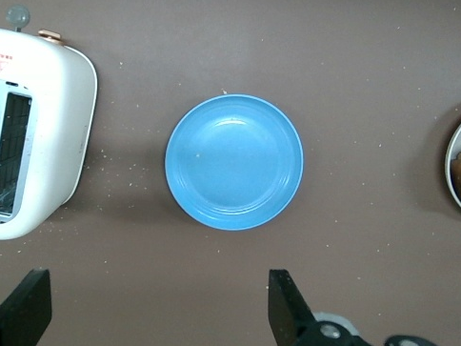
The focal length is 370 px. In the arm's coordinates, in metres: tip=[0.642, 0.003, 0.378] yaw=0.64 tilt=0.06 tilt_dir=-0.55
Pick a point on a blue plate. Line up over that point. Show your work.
Blue plate: pixel (234, 154)
Going straight down, the gripper lands at: (171, 144)
Gap right in the picture ≈ 0.093 m
Gap up in the picture ≈ -0.021 m
Picture right, in the arm's axes = (cos(yaw), sin(yaw)) = (cos(0.64), sin(0.64)) = (0.802, 0.597)
Picture up, in the arm's axes = (-sin(yaw), cos(yaw)) = (-0.597, 0.802)
Move = gap right · picture right + gap up · picture up = 0.093 · (0.802, 0.597) + (-0.021) · (-0.597, 0.802) = (0.087, 0.039) m
Target = tip + move = (0.642, 0.003) + (0.087, 0.039) = (0.729, 0.042) m
Distance to move = √(0.087² + 0.039²) = 0.095 m
Lined up to begin with (within 0.02 m)? 0.095 ≥ 0.02, so no
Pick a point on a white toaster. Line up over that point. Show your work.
White toaster: pixel (6, 132)
Going straight down, the gripper lands at: (171, 144)
Gap right in the picture ≈ -0.171 m
Gap up in the picture ≈ 0.038 m
Picture right, in the arm's axes = (cos(yaw), sin(yaw)) = (cos(0.64), sin(0.64)) = (0.802, 0.597)
Picture up, in the arm's axes = (-sin(yaw), cos(yaw)) = (-0.597, 0.802)
Move = gap right · picture right + gap up · picture up = -0.171 · (0.802, 0.597) + 0.038 · (-0.597, 0.802) = (-0.160, -0.072) m
Target = tip + move = (0.642, 0.003) + (-0.160, -0.072) = (0.482, -0.069) m
Distance to move = √((-0.160)² + (-0.072)²) = 0.175 m
Lined up to begin with (within 0.02 m)? 0.175 ≥ 0.02, so no
